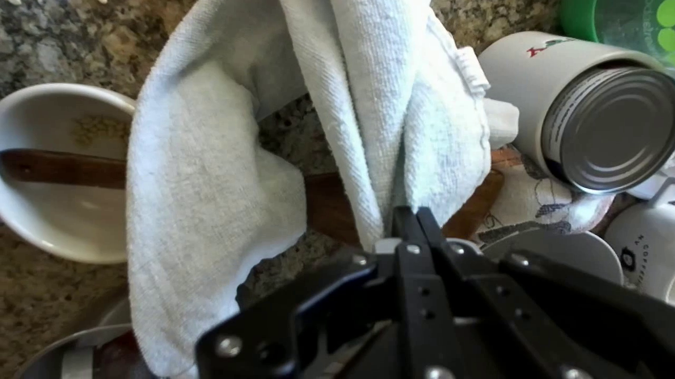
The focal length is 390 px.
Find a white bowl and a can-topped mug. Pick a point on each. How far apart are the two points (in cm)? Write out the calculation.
White bowl: pixel (64, 210), depth ≈ 27.8 cm
Can-topped mug: pixel (520, 79), depth ≈ 25.4 cm
Gap across the image ≈ 32.9 cm
Depth gap = 27.8 - 25.4 = 2.4 cm
Distance = √(gap across the image² + depth gap²) = √(32.9² + 2.4²) = 33.0 cm
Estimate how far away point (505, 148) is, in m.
0.245
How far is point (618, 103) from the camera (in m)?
0.219
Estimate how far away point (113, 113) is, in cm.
28.1
